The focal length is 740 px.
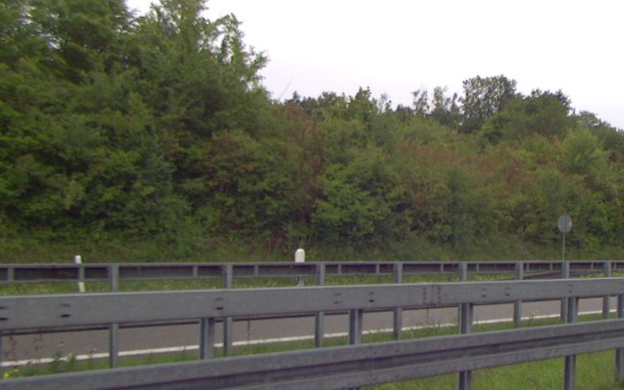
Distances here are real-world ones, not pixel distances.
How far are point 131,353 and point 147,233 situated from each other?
1488 cm

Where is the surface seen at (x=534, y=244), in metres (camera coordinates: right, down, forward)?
(10.43, 2.20, 33.59)

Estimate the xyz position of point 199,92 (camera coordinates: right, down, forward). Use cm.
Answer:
(-381, -338, 2621)

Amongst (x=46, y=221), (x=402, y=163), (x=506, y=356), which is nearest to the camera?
(x=506, y=356)

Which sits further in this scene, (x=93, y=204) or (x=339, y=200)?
(x=339, y=200)

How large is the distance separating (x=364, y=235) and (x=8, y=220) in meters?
12.1

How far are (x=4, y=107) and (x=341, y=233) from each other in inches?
479

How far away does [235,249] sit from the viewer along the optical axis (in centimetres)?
2459

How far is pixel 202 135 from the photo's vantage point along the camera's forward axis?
26.7 meters

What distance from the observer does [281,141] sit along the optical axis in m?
26.8

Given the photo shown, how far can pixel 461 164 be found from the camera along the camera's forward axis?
36.9 metres

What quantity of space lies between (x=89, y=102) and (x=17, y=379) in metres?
16.4

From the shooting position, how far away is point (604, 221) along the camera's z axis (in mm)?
36522

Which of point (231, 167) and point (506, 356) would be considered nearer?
point (506, 356)

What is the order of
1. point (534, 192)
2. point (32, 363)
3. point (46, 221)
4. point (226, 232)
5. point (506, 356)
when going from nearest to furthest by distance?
point (506, 356), point (32, 363), point (46, 221), point (226, 232), point (534, 192)

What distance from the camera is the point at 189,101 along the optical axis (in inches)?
1043

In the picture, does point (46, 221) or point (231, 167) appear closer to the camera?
point (46, 221)

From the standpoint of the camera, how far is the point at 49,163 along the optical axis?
78.6 feet

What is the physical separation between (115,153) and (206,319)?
17789 millimetres

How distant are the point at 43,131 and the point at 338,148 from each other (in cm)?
1087

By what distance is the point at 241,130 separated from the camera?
1025 inches

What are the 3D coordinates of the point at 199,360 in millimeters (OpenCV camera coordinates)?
(-1227, 1768, 8217)

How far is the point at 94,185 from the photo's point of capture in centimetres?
2199
